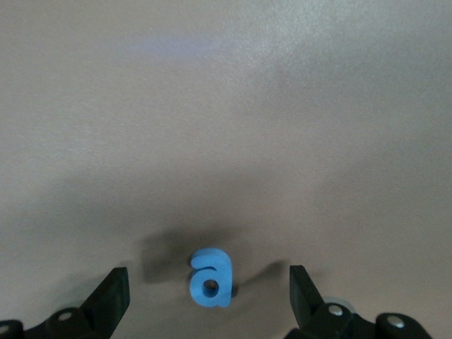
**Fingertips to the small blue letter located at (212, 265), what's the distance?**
Around 1.6 cm to the small blue letter located at (212, 265).

